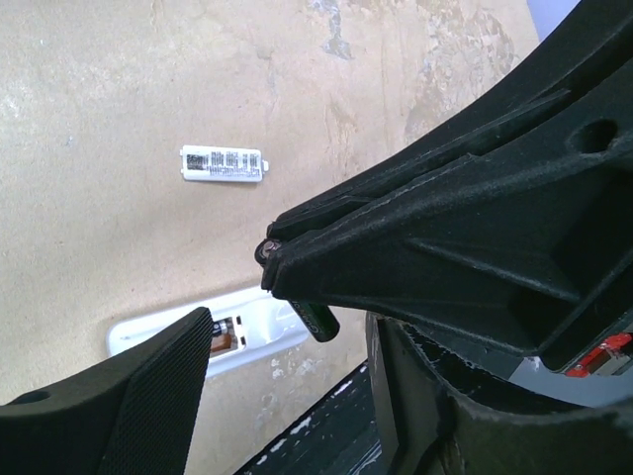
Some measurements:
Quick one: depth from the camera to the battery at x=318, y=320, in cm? Its depth is about 13.2 cm.
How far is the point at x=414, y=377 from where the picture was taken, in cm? 8.8 cm from the camera.
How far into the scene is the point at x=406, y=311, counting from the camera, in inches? 4.7 in.
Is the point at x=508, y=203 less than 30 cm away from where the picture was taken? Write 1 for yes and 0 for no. 1
